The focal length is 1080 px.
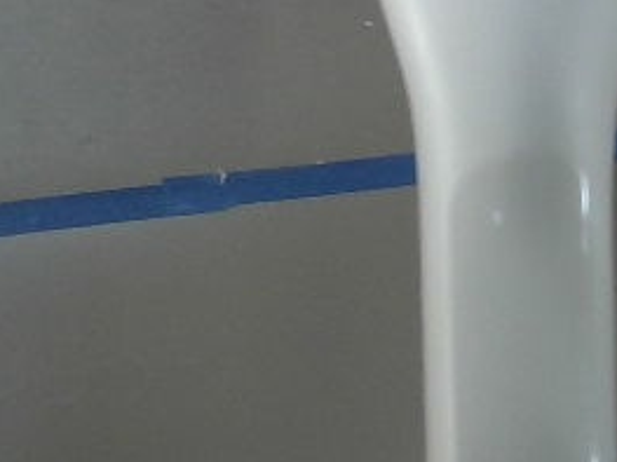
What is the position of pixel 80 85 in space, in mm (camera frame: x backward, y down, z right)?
(-284, -37, -57)

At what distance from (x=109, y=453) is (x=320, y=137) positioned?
11.7 centimetres

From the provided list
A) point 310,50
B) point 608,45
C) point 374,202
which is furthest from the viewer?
point 374,202

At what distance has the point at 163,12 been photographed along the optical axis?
10.90 inches

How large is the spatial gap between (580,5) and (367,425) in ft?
0.810

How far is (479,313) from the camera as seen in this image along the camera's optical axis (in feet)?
0.367

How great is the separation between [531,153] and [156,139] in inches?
7.67

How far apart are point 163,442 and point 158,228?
0.071 metres

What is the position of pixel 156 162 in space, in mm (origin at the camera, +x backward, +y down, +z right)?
(-295, -18, -40)

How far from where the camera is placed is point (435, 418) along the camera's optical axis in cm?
11.7

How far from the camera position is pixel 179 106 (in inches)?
11.34

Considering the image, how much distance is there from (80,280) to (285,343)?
60mm

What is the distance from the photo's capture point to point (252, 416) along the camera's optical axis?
0.333 meters

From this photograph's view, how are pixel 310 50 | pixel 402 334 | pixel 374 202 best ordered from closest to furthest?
pixel 310 50 → pixel 374 202 → pixel 402 334

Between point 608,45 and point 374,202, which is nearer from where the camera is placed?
point 608,45

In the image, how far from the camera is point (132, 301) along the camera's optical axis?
0.313 meters

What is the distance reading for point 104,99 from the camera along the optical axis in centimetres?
28.6

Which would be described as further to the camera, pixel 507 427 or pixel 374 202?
pixel 374 202

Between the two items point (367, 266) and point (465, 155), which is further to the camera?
point (367, 266)

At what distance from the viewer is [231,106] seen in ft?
0.947

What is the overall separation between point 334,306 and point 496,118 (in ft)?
0.700

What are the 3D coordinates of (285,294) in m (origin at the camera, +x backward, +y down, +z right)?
(-0.316, 0.018, -0.006)

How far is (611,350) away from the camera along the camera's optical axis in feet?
0.377
